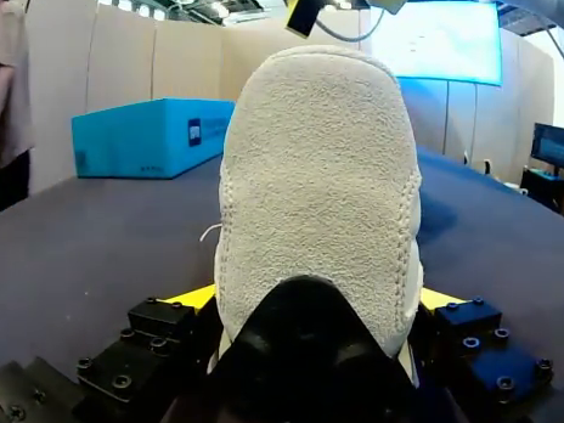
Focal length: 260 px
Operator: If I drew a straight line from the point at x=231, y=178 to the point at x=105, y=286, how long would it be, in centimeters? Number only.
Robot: 15.7
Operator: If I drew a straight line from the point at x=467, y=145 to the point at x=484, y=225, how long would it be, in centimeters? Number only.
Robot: 212.0
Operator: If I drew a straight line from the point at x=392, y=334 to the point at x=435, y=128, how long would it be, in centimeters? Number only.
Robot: 231.1
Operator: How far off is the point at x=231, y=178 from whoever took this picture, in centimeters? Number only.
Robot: 7.6
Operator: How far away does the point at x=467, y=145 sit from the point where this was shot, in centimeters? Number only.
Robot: 174.5
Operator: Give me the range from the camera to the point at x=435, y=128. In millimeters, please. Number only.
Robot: 1842
